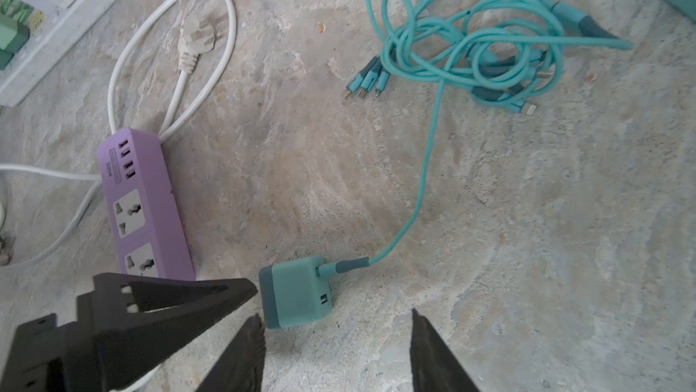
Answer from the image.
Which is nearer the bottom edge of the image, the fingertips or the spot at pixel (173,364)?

the spot at pixel (173,364)

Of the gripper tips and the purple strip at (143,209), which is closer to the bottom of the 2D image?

the gripper tips

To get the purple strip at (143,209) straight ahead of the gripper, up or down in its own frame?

down

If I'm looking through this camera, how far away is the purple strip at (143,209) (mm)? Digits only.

271

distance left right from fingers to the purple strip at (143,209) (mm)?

left by 172

